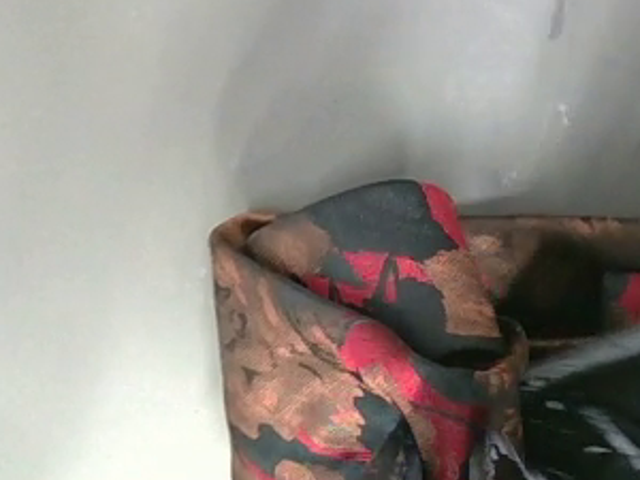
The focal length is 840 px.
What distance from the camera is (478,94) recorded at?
0.167 metres

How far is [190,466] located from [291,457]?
0.213ft

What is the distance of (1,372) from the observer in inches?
8.00

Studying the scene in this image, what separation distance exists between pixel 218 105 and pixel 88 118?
0.026m

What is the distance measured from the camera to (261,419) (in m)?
0.157

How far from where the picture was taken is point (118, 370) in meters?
0.200

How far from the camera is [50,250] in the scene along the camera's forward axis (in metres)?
0.190

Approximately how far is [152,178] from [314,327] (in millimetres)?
57

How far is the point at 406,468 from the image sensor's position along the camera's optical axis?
121 millimetres

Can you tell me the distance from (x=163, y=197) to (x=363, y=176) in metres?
0.042

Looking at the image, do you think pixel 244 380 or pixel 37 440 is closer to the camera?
pixel 244 380

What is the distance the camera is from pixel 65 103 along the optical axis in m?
0.176

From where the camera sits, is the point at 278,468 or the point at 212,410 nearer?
the point at 278,468

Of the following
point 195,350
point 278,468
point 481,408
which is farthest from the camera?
point 195,350

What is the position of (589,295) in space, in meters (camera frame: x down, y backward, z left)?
(0.011, -0.170, -0.057)

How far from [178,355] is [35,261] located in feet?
0.119

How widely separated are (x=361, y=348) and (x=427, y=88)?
5.9 cm

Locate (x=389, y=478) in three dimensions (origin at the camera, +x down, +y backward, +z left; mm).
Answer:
(33, -114, -10)

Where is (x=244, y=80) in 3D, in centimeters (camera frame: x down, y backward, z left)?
(-3.1, -17.1, 1.4)

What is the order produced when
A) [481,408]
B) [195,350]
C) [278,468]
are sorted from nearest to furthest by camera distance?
[481,408], [278,468], [195,350]

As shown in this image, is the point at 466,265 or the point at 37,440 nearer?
the point at 466,265

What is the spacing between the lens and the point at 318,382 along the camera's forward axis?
5.73 inches

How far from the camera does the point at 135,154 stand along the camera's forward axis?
179 mm
